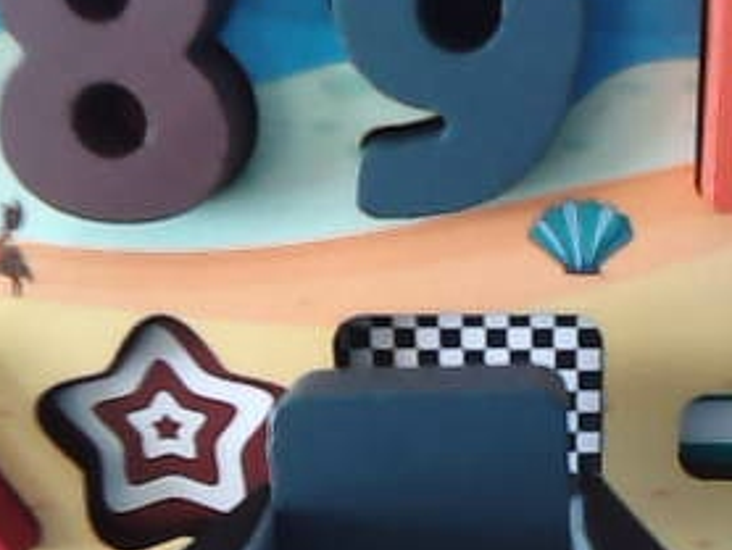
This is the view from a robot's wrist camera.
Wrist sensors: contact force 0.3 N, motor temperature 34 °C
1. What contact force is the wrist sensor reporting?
0.3 N
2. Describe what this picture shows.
A beach-themed puzzle board with chunky number pieces, a star-shaped recess with nested red and white stars, and a dark blue block over a recess with a black-and-white checked pattern.
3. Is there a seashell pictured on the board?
Yes, a teal one.
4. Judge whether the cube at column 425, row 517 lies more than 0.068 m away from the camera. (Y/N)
Y
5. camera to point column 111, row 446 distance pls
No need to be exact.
Close to 0.17 m.
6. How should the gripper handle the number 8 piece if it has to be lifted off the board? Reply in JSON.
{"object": "number 8 piece", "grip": "close the fingers on opposite sides of its narrow waist", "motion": "lift straight up, away from the board", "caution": "avoid bumping the neighbouring number"}
